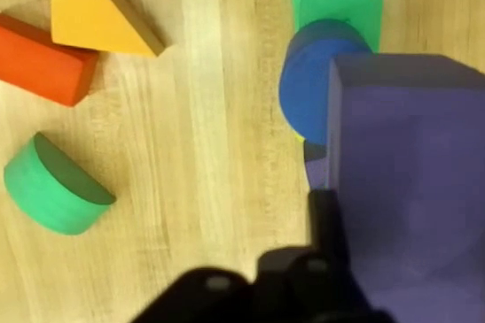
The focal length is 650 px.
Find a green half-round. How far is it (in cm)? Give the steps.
Pixel: (51, 192)
Opposite edges: (14, 156), (92, 224)
Apparent size = √((92 - 14)² + (224 - 156)²) = 103 px
Physical size ≈ 7.6 cm
Distance from the camera = focal length · physical size / apparent size = 650 · 7.6 / 103 = 48.0 cm
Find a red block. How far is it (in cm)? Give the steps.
Pixel: (30, 57)
Opposite edges: (20, 87), (44, 30)
Apparent size = √((44 - 20)² + (87 - 30)²) = 62 px
Physical size ≈ 4.4 cm
Distance from the camera = focal length · physical size / apparent size = 650 · 4.4 / 62 = 46.1 cm
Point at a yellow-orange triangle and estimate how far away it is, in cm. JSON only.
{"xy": [90, 4], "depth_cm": 43.8}
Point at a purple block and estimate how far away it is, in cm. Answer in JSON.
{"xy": [425, 155], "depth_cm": 15.1}
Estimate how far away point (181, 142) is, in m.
0.508
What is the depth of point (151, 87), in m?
0.494
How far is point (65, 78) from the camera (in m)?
0.450
